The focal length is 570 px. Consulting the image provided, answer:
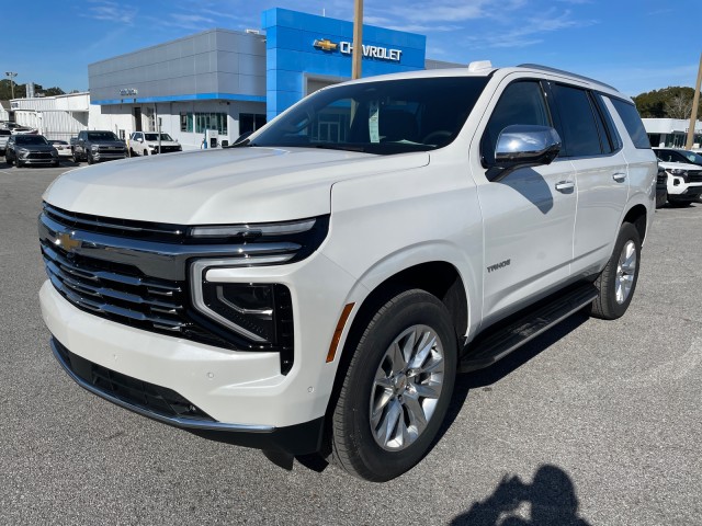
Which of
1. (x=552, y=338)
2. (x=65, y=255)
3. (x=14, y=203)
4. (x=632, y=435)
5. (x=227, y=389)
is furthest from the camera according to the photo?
(x=14, y=203)

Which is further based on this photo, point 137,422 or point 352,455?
point 137,422

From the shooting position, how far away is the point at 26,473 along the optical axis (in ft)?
9.14

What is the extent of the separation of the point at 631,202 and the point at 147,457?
4.39 metres

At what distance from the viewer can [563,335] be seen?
4953mm

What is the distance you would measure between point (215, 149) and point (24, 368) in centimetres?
205

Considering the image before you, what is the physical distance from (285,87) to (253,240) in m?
32.1

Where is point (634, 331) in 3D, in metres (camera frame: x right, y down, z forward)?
(2.53, 0.61, 5.11)

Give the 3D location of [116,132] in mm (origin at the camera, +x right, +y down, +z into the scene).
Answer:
(-22848, -12789, 55906)

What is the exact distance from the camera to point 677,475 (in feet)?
9.46

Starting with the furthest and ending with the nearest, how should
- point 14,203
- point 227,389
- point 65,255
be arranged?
1. point 14,203
2. point 65,255
3. point 227,389

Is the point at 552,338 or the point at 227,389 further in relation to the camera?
the point at 552,338

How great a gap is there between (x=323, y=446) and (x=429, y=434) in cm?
64

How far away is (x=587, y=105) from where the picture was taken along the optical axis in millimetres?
4602

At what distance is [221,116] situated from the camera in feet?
128

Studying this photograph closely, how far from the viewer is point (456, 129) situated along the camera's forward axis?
10.5 feet

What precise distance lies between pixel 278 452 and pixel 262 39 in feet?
127

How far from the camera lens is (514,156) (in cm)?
299

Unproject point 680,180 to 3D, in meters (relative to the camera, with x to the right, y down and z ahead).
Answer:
(9.34, -2.35, 16.23)

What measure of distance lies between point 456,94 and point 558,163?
0.92 m

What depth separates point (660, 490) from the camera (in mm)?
2754

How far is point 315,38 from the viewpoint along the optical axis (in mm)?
32625

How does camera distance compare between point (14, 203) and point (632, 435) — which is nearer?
point (632, 435)
